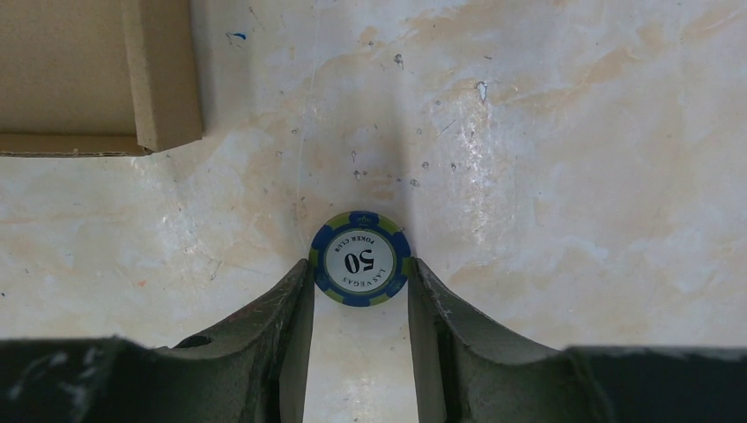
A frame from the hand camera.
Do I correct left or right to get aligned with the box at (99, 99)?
Confirmed: left.
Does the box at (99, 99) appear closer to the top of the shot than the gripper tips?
Yes.
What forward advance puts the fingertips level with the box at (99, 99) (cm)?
Close to 3.4 centimetres.
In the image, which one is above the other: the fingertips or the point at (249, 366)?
The fingertips appear above the point at (249, 366) in the image.
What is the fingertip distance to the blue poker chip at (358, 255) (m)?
0.006 metres, roughly.
